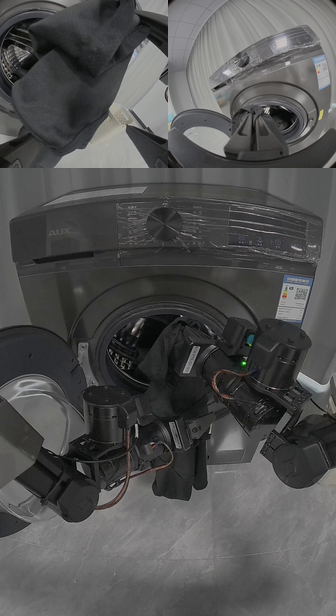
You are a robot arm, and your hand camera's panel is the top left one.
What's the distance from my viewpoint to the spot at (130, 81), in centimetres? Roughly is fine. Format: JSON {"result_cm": 119}
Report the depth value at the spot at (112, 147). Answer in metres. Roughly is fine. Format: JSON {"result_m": 0.70}
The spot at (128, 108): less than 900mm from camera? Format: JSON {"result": false}
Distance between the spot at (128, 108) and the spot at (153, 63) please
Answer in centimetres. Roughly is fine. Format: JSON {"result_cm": 133}
